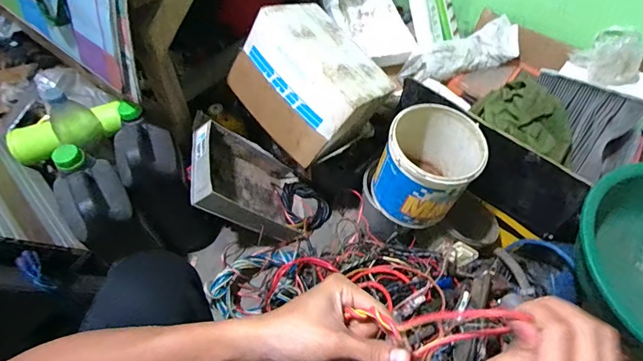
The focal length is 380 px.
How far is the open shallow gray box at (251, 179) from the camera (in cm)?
91.1
